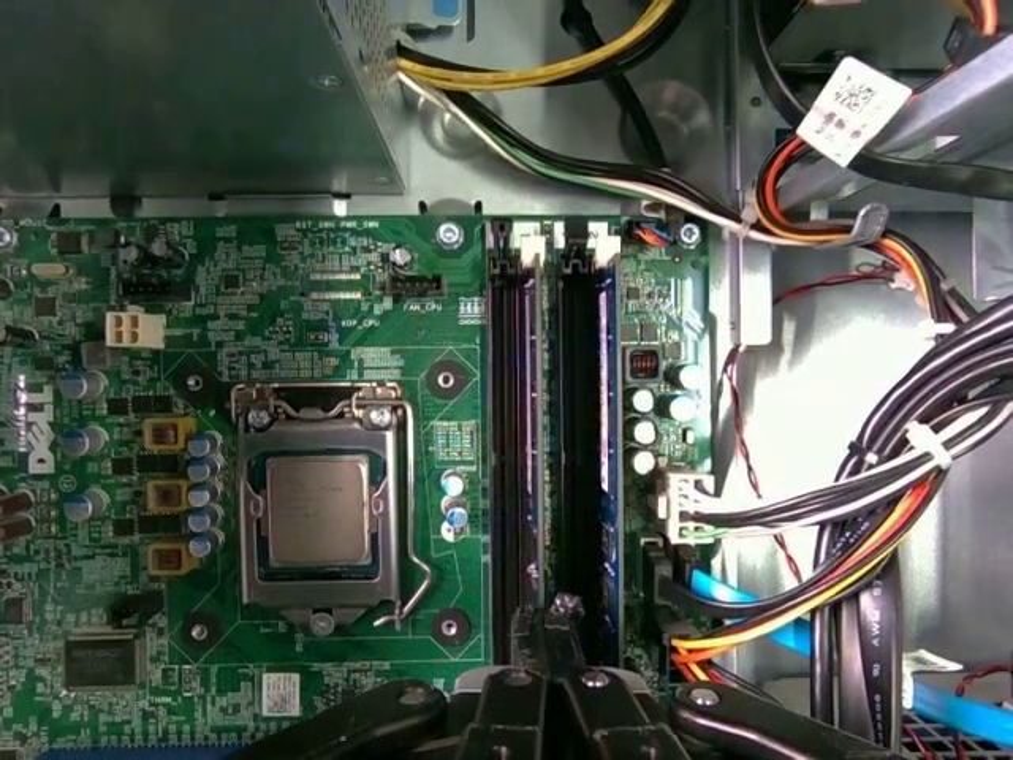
1. Suppose the picture is spun 180°: on which side of the ram does the processor land, left or right?
right
2. Suppose the processor was accidentally set down in the ram's spot. To return it, should it go left or right in this view?
left
